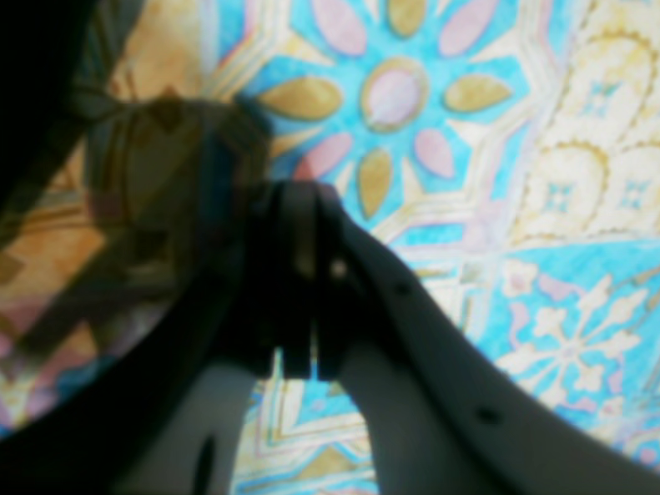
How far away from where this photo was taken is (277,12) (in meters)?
0.093

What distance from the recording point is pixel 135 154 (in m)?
0.097

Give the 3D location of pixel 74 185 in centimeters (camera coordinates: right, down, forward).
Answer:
(-5.6, -1.3, 9.6)

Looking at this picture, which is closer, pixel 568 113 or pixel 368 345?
pixel 368 345

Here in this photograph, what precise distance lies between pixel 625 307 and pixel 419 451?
137mm

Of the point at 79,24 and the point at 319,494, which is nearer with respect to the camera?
the point at 79,24

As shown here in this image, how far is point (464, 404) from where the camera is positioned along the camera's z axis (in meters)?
0.060

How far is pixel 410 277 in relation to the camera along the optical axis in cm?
8.4

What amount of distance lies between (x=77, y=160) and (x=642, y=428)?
24.3 centimetres

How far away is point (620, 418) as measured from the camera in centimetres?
20.0

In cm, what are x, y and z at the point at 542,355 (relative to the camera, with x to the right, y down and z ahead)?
(7.5, 3.8, 16.7)

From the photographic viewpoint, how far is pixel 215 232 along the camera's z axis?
0.363 feet

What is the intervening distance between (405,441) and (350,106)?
0.072 metres

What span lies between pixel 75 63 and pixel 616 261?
0.539ft

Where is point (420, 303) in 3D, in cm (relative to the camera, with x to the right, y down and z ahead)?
(1.5, 0.9, 7.8)

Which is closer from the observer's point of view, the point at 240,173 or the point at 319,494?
the point at 240,173

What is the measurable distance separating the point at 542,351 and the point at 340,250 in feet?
0.363

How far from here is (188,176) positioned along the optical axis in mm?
103

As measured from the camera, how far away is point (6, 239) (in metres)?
0.097

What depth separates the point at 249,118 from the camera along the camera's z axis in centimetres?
10.1
